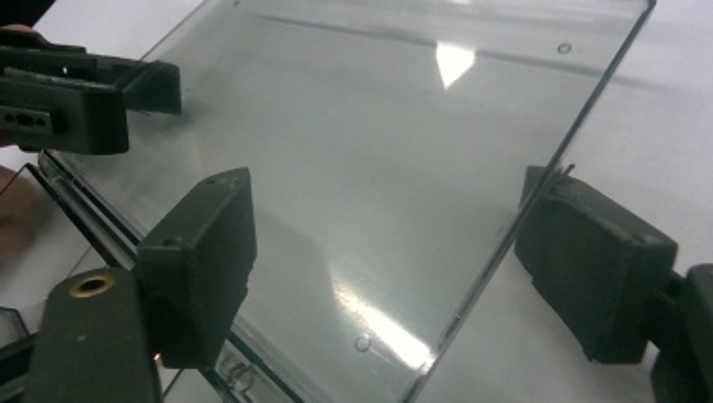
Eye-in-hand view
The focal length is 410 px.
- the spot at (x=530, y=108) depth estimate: 5.1 inches
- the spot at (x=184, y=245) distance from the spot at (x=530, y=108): 4.4 inches
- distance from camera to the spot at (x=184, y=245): 2.5 inches
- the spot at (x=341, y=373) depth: 4.2 inches
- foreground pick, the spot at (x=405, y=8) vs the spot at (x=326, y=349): the spot at (x=326, y=349)
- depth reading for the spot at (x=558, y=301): 3.4 inches
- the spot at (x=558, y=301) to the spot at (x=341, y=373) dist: 2.2 inches
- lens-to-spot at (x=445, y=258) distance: 4.8 inches
